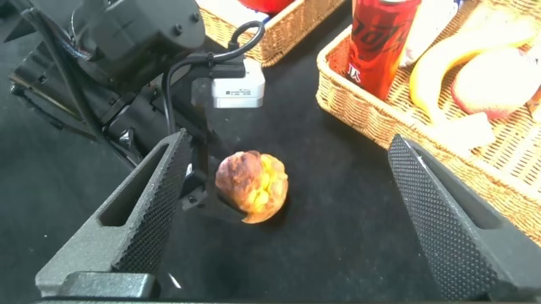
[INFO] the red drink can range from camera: 25.5 centimeters
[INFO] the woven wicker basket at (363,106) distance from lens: 29.7 centimeters
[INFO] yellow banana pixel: (469,51)
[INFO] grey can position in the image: Not visible
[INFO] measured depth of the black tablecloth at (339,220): 29.6 centimeters
